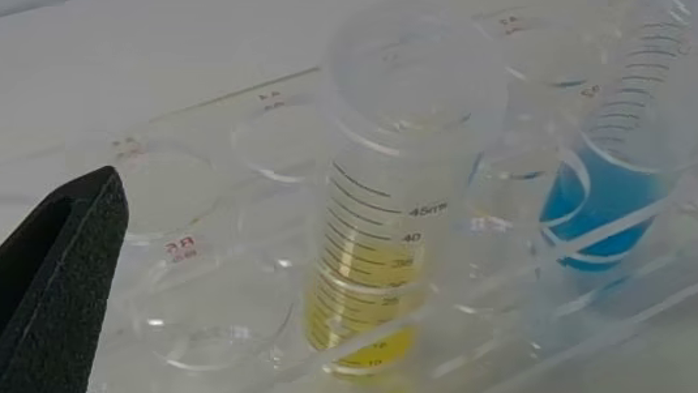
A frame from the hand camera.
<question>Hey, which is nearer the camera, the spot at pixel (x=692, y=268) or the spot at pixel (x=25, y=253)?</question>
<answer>spot at pixel (x=25, y=253)</answer>
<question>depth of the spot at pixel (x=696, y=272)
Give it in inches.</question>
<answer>10.5</answer>
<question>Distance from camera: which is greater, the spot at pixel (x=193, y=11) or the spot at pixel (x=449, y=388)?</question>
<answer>spot at pixel (x=193, y=11)</answer>
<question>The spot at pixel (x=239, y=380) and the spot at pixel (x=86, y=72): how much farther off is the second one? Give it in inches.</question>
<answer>4.1</answer>
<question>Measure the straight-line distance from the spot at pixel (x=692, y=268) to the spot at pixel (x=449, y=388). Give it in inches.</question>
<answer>3.8</answer>
